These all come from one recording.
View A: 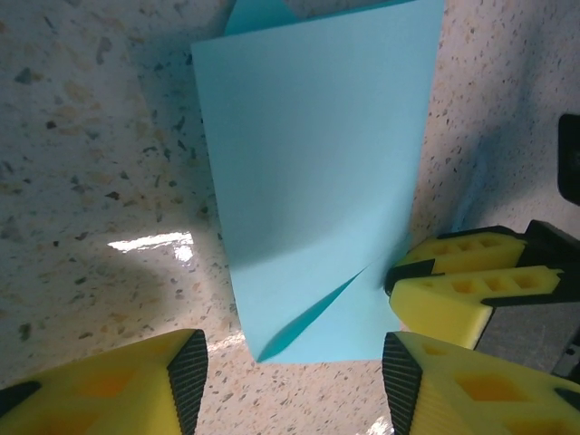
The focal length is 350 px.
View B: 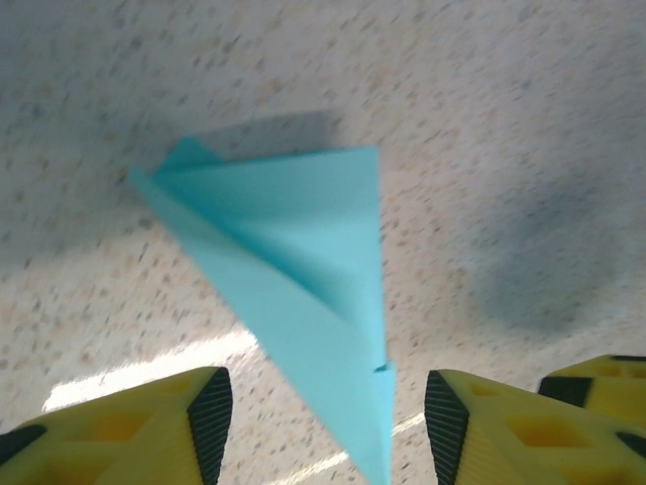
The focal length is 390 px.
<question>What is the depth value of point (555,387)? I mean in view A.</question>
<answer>In camera coordinates, point (555,387) has a depth of 63mm.</answer>
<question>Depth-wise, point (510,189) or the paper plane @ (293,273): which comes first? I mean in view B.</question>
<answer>In the comparison between point (510,189) and the paper plane @ (293,273), the closer to the camera is the paper plane @ (293,273).</answer>
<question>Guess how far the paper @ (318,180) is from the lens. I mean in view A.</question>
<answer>The paper @ (318,180) appears at a camera distance of 114mm.</answer>
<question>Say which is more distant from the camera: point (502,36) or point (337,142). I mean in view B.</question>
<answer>Of point (502,36) and point (337,142), the one sitting further away is point (502,36).</answer>
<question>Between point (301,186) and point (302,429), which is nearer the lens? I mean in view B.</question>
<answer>In the comparison between point (302,429) and point (301,186), the closer to the camera is point (301,186).</answer>
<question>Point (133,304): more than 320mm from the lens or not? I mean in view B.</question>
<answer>no</answer>
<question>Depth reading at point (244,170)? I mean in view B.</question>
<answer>From where the picture was taken, point (244,170) is about 143mm away.</answer>
